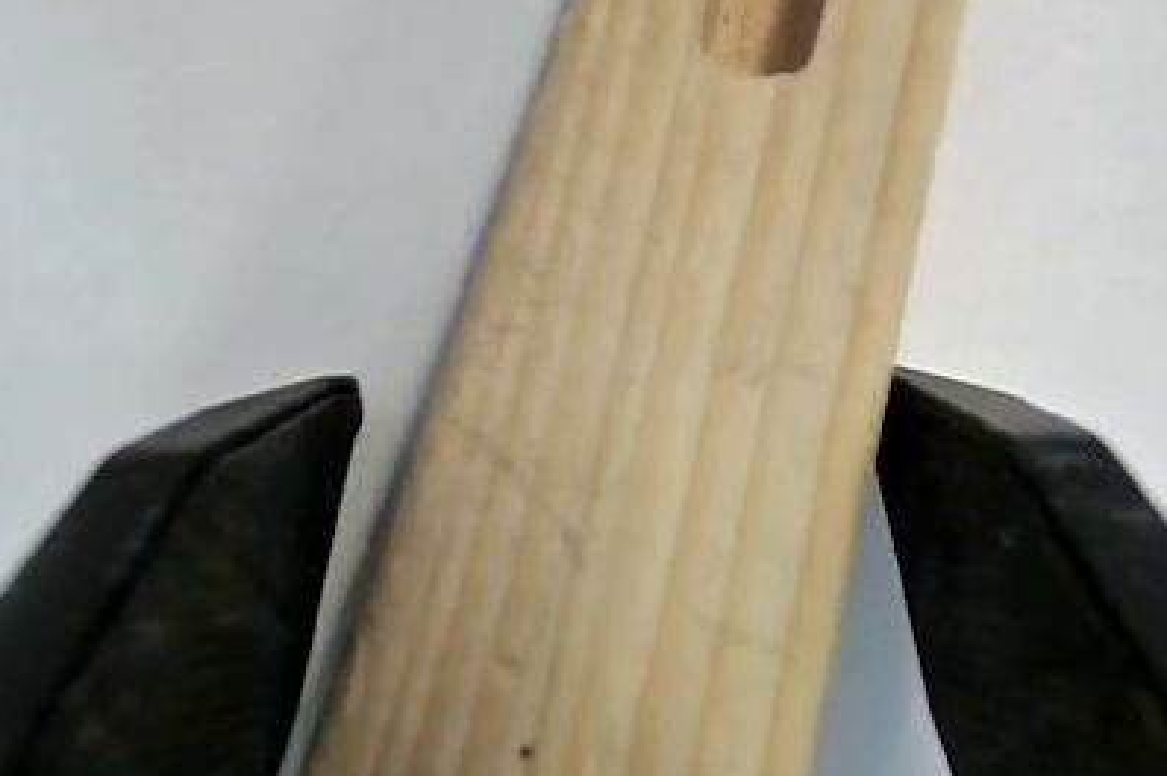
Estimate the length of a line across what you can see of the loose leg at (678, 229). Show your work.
Real span ≈ 4.3 cm
Edge pixels: (504, 194), (911, 277)
Span in pixels = √((911 − 504)² + (277 − 194)²) = 415 px
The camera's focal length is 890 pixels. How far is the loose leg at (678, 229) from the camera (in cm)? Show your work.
Distance from the camera = focal length × real span ÷ span in pixels = 890 × 4.3 ÷ 415 = 9.2 cm
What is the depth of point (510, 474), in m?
0.09
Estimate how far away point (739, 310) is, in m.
0.09
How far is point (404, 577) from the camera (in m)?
0.09
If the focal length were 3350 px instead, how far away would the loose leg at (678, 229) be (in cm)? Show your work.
Distance from the camera = focal length × real span ÷ span in pixels = 3350 × 4.3 ÷ 415 = 34.7 cm
